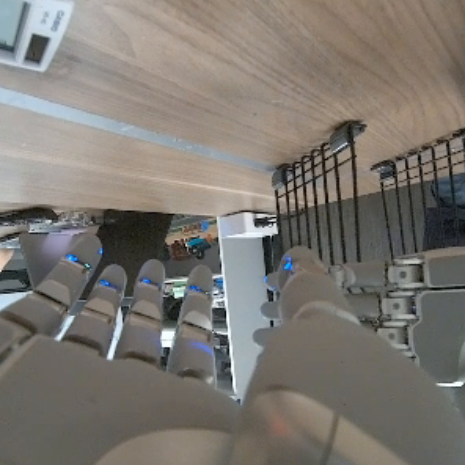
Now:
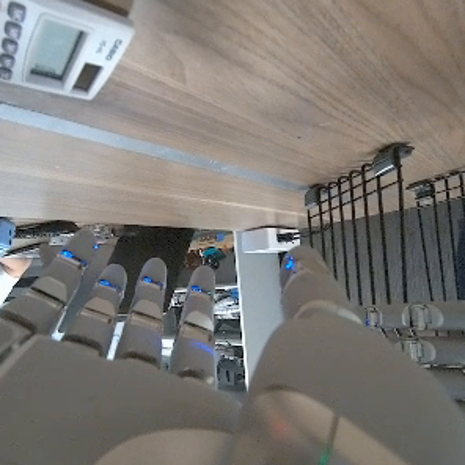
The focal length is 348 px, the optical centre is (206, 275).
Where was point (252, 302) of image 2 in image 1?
[236, 291]
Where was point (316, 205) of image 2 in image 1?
[283, 185]
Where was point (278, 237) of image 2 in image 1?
[255, 222]
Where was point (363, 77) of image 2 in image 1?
[303, 53]
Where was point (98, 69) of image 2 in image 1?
[46, 41]
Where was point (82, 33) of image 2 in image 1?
[26, 4]
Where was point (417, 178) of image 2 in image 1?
[378, 158]
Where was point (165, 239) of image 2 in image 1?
[146, 226]
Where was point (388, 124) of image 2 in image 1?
[338, 102]
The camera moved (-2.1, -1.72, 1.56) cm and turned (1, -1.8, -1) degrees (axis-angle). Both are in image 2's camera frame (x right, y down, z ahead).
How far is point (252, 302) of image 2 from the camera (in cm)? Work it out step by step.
In image 1: (236, 291)
Lens distortion: small
Without the rotation = (236, 291) rotated by (-1, 1.8, 1) degrees = (247, 298)
Disparity in x = 247 - 252 = -5 px, too small to triangulate
Depth by eye: about 169.0 cm
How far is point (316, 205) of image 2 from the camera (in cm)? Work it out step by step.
In image 1: (283, 185)
Lens distortion: small, but non-square pixels can throw off triangulation
Depth by eye: about 42.3 cm
